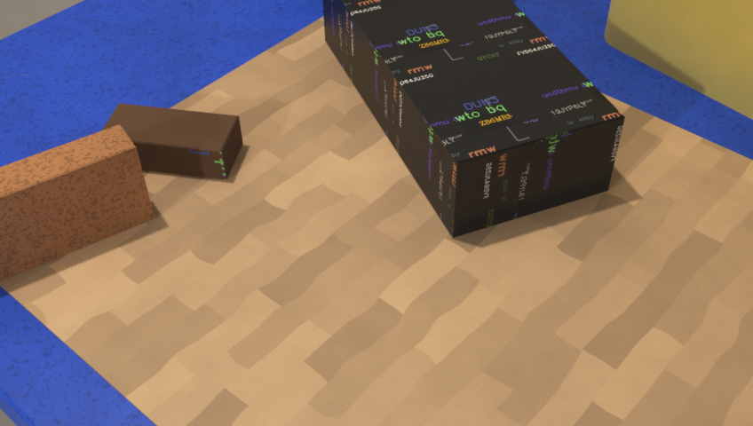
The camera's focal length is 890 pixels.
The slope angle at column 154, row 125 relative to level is 0 deg.
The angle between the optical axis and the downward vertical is 46 deg.
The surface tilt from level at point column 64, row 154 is 0 deg.
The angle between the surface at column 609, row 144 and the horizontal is 90 deg.
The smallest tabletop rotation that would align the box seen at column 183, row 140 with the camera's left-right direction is 10 deg.
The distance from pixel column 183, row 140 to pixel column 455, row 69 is 15.8 centimeters.
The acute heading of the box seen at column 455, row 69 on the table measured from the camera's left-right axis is 68 deg.
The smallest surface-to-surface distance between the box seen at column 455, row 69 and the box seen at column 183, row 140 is 8.2 centimeters.
